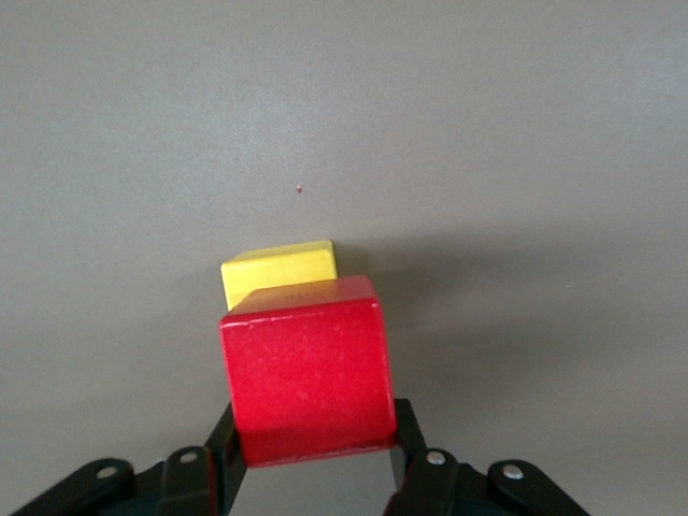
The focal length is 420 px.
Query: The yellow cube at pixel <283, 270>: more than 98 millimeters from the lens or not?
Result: Yes.
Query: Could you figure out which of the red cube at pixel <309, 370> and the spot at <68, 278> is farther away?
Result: The spot at <68, 278>.
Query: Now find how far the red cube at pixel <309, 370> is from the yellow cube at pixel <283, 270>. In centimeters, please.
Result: 7.4 centimeters.
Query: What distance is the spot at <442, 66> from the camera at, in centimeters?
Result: 22.1 centimeters.
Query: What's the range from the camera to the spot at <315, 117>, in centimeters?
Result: 22.2 centimeters.
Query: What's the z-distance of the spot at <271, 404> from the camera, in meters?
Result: 0.135 meters.
